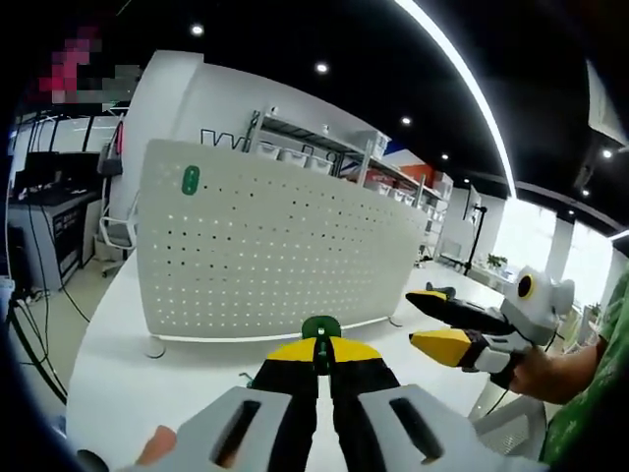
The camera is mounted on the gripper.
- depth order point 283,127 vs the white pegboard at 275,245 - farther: Point 283,127.
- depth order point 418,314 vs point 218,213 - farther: Point 418,314.
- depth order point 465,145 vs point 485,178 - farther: Point 485,178.
